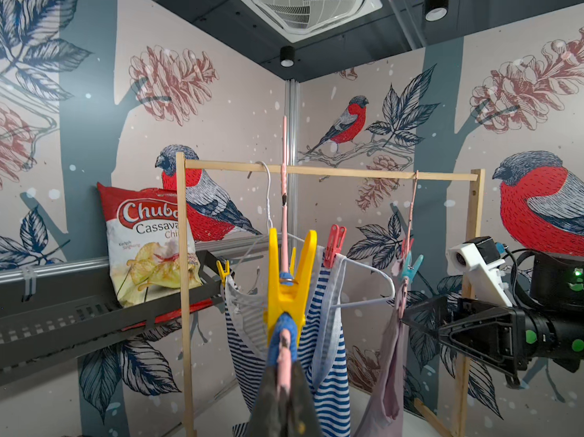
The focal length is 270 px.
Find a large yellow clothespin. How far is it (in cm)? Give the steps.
Pixel: (287, 297)
Edges: (268, 286), (309, 287)
Span in the image = √((309 − 268)² + (287 − 286)²) = 41 px
True span ≈ 1.7 cm
Distance = focal length × true span ÷ span in the image = 270 × 1.7 ÷ 41 = 11.2 cm
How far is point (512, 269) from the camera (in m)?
0.354
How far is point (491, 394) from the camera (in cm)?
68.1
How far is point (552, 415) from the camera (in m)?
0.615
